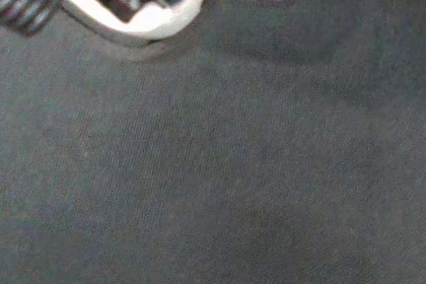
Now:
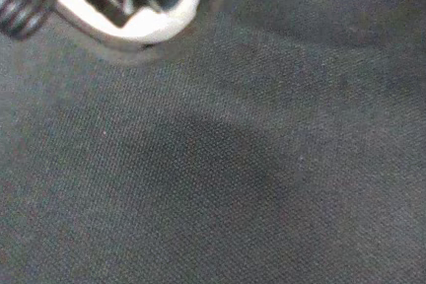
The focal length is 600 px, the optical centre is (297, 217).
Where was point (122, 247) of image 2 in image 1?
[104, 250]
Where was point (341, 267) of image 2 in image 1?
[292, 258]
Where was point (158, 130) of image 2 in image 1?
[133, 148]
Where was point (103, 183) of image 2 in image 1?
[86, 197]
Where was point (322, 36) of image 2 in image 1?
[276, 55]
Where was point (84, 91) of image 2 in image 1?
[69, 118]
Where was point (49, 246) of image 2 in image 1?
[43, 253]
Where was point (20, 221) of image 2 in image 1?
[18, 233]
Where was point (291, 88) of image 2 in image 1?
[248, 103]
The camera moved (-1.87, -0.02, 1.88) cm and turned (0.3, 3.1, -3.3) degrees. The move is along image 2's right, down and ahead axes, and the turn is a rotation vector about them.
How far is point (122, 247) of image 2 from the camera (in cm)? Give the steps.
Match in image 1: (104, 250)
Lens distortion: small
Corrected for the turn = (104, 250) rotated by (-0.3, -3.1, 3.3) degrees = (66, 241)
Shift in x = 66 - 122 = -56 px
Pixels from centre = 66 - 297 = -231 px
Depth = (focal length * move right - pixels from centre * move ahead) / shift = (600 * (-1.87) - (-231) * 1.88) / (-56) = (-1122 - (-434.28)) / (-56) = -687.72 / (-56) = 12.3 cm
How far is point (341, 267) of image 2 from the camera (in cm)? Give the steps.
Match in image 1: (292, 258)
Lens distortion: small
Corrected for the turn = (292, 258) rotated by (-0.3, -3.1, 3.3) degrees = (257, 260)
Shift in x = 257 - 341 = -84 px
Pixels from centre = 257 - 297 = -40 px
Depth = (focal length * move right - pixels from centre * move ahead) / shift = (600 * (-1.87) - (-40) * 1.88) / (-84) = (-1122 - (-75.2)) / (-84) = -1046.8 / (-84) = 12.5 cm
